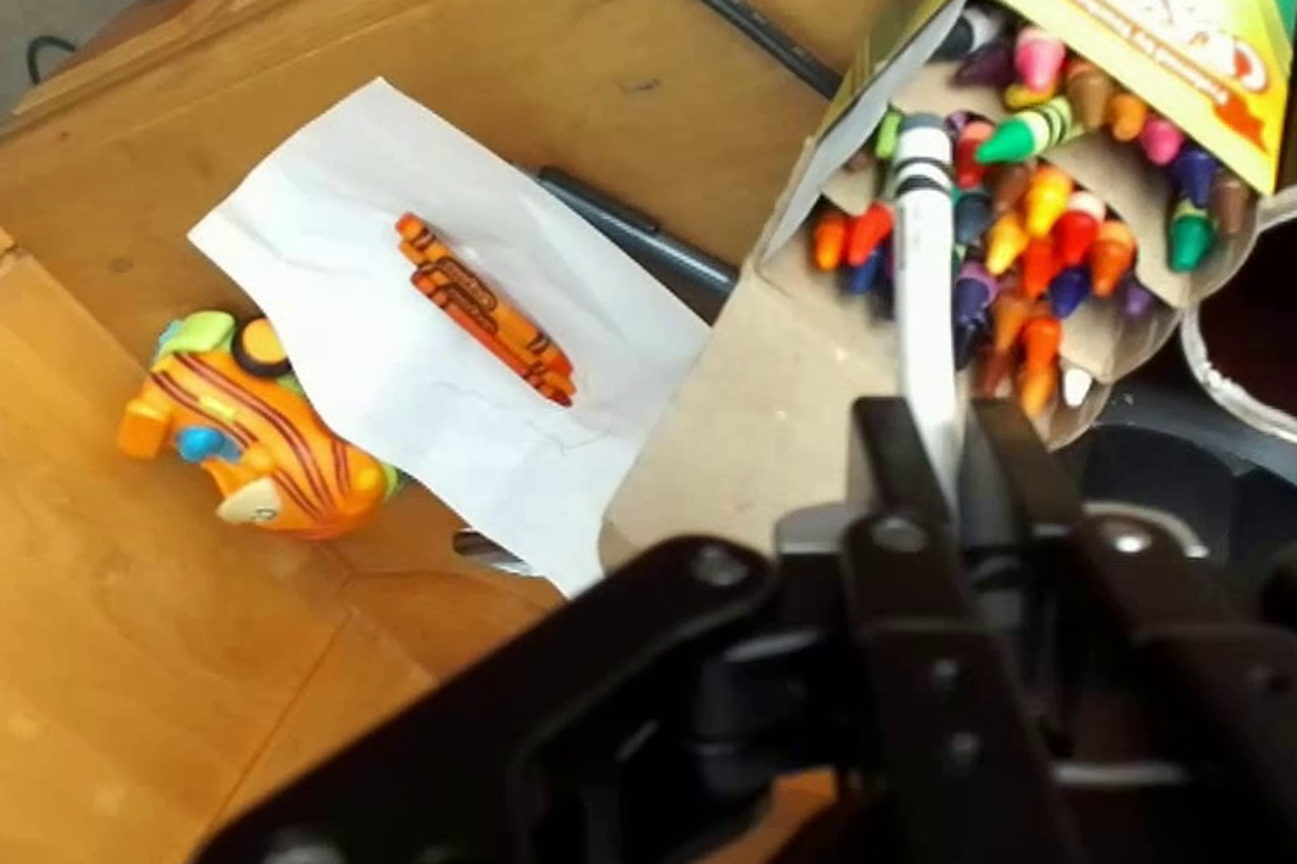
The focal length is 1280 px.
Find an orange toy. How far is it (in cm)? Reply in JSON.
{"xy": [270, 439], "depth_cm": 55.9}
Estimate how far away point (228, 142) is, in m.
0.498
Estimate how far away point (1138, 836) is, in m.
0.090
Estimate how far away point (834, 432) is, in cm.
25.4
